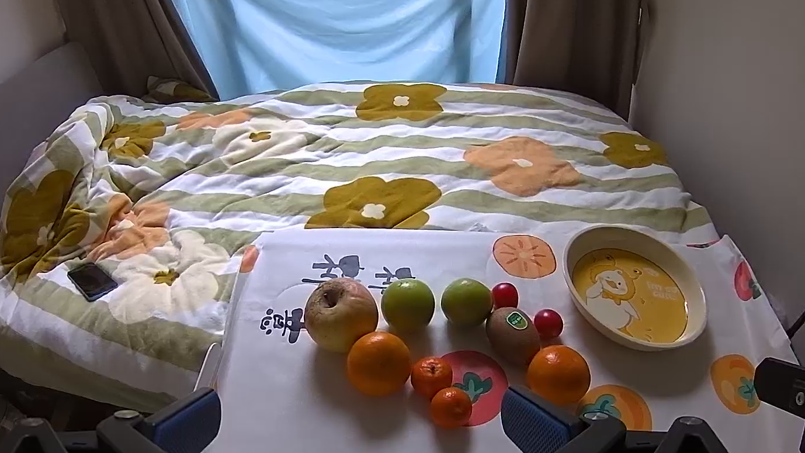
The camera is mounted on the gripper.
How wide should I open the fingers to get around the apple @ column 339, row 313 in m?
0.072 meters
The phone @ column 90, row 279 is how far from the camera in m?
0.841 meters
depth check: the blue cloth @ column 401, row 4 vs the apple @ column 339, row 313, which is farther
the blue cloth
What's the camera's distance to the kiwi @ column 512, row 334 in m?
0.407 meters
